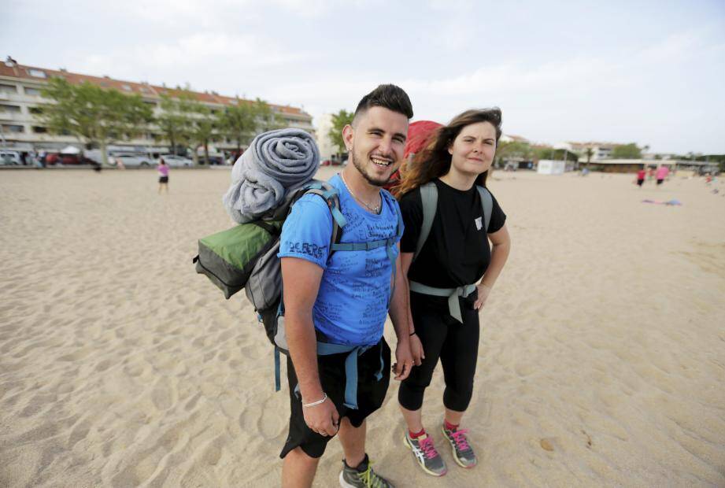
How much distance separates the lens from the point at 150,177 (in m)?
21.1

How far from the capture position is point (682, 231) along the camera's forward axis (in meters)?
9.23

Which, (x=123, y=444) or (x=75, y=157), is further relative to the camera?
(x=75, y=157)

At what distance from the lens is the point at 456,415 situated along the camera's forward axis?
2182 mm

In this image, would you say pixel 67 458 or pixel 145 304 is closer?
pixel 67 458

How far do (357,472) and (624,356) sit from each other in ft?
10.5

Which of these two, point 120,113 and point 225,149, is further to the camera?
point 225,149

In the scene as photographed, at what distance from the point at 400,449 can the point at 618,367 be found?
253cm

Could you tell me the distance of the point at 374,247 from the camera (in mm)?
1373

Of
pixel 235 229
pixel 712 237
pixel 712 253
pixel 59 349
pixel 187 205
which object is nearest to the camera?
pixel 235 229

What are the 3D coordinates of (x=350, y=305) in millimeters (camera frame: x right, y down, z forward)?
(-52, 273, 1378)

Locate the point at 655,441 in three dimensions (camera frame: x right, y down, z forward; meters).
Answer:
(2.21, 1.48, 2.35)

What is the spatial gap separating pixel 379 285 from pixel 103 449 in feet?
7.87

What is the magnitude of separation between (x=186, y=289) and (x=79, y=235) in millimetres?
4643

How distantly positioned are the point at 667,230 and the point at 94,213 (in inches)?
684

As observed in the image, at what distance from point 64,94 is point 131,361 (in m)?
35.9

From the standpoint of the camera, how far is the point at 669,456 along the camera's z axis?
2.23 m

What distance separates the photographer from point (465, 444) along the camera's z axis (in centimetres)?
222

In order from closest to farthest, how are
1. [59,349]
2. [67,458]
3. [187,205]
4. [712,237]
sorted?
[67,458], [59,349], [712,237], [187,205]

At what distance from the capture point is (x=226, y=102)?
169ft

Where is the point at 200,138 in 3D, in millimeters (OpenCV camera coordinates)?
(-18338, -11884, 35312)

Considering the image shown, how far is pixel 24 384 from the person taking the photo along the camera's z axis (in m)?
2.73

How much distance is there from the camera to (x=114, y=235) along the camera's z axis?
735 centimetres
